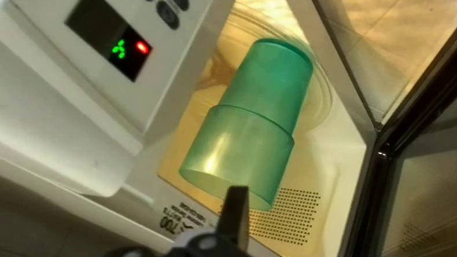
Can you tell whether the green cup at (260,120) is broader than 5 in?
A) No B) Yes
A
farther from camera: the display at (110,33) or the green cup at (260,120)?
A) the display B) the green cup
B
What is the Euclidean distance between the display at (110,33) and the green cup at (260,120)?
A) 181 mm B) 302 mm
A
